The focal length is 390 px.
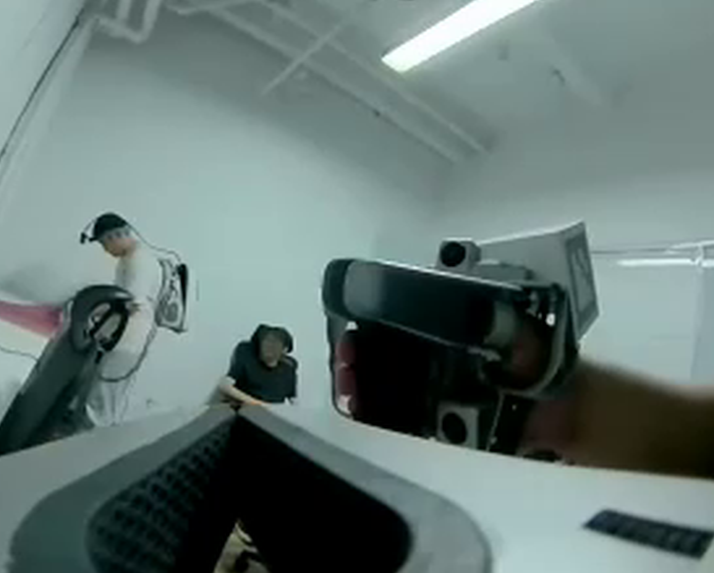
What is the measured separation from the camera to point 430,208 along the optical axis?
3852mm

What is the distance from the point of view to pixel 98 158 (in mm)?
2182

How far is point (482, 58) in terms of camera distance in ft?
9.269

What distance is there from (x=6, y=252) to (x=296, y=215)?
7.088ft

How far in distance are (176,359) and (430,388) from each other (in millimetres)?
2681

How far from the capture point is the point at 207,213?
266.3cm

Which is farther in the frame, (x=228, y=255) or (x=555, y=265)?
(x=228, y=255)

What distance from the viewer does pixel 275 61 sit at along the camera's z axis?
2.958 meters

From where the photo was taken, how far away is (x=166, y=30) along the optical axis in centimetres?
241.7

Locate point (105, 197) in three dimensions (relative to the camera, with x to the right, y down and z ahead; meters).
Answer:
(-1.663, -0.572, 2.229)

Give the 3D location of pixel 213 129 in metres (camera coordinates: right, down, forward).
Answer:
(-1.044, -1.184, 2.668)

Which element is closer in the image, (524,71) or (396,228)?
(524,71)

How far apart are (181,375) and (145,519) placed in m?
2.817

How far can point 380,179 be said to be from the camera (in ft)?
11.642

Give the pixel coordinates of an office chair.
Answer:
(64, 357)

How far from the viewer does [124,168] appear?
2.294 metres

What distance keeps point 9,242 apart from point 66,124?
92.6 cm

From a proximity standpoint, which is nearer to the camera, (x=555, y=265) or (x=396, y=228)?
(x=555, y=265)
